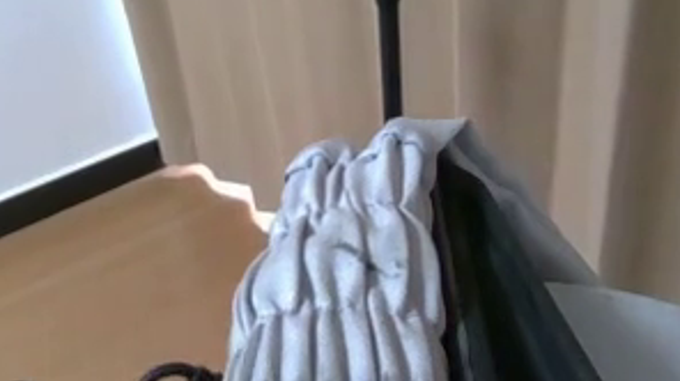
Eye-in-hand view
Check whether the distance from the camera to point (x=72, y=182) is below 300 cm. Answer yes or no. yes
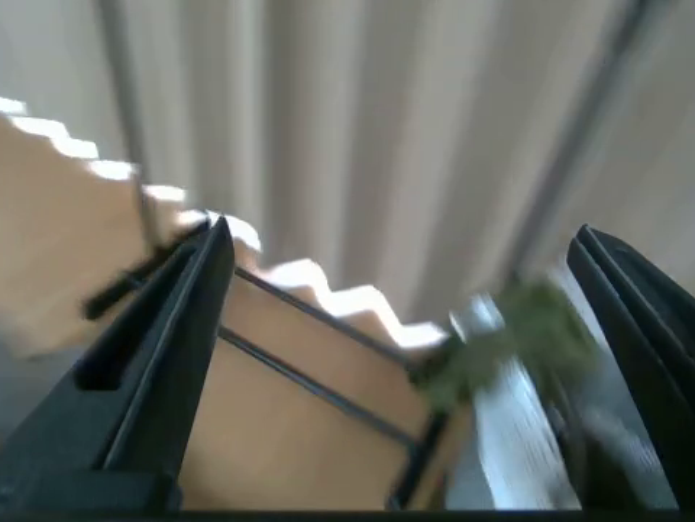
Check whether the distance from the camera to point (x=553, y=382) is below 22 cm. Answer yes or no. no
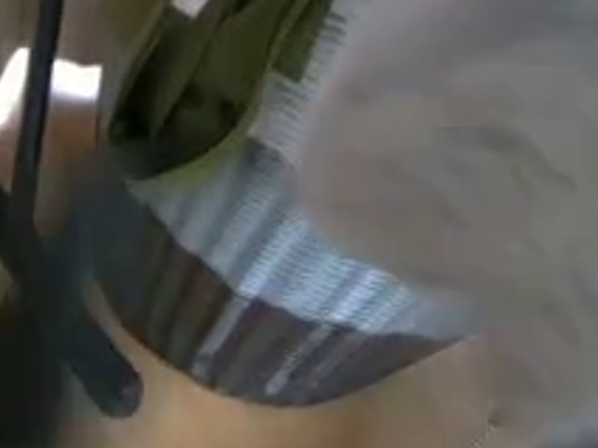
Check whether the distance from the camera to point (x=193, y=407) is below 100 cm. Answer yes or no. yes
